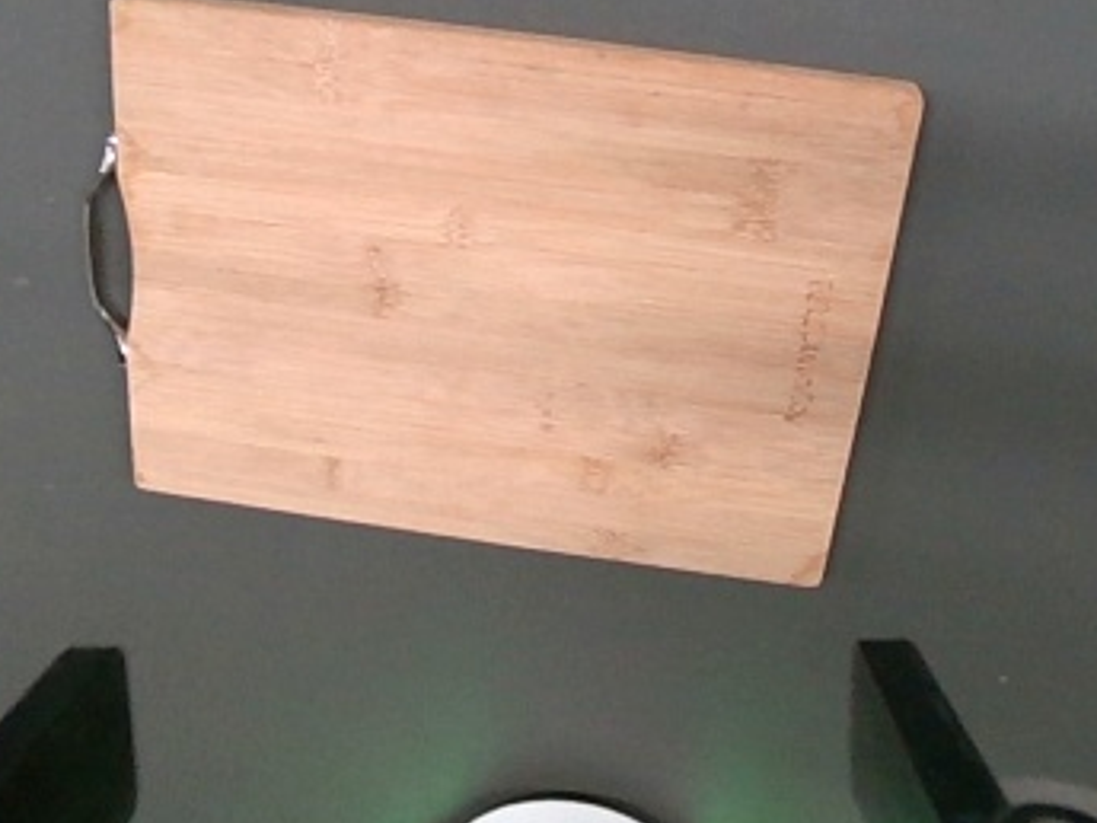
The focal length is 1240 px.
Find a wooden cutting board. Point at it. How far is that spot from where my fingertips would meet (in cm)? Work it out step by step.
Where the fingertips would meet: pixel (496, 723), depth ≈ 16.4 cm
Wooden cutting board: pixel (540, 291), depth ≈ 53.1 cm
Forward = object depth - fingertip depth = 53.1 - 16.4 = 36.7 cm
Right of the fingertips ≈ -0.4 cm
Down from the fingertips ≈ -4.7 cm
Distance = sqrt(forward^2 + right^2 + down^2) = sqrt(36.7^2 + (-0.4)^2 + (-4.7)^2) = 37.0 cm
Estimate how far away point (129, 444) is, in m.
0.60
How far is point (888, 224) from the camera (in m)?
0.50
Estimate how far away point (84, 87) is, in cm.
53.1
